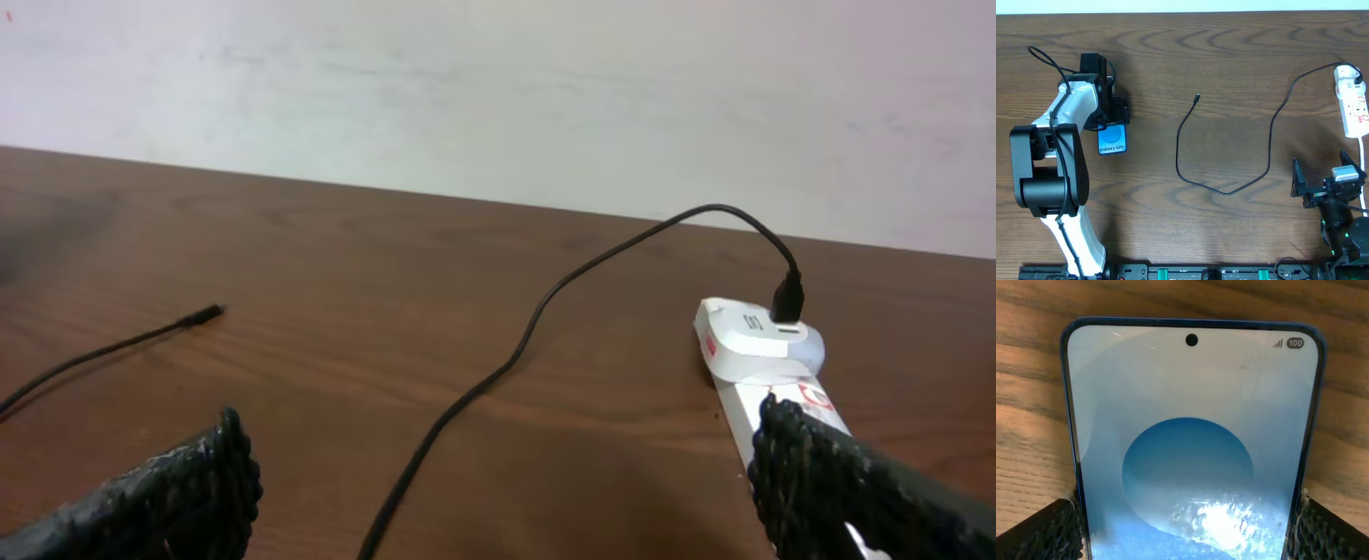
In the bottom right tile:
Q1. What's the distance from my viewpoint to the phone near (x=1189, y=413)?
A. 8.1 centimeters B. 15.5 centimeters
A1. A

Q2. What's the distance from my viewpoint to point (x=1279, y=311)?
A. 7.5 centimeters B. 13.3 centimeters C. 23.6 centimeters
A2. A

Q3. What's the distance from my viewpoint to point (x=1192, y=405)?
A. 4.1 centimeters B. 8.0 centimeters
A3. B

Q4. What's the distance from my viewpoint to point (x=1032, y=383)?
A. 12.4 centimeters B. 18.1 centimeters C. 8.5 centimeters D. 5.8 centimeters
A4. C

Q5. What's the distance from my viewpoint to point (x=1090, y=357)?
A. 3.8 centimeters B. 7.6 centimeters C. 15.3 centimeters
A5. B

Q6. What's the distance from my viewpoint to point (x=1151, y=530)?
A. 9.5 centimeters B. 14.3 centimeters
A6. A

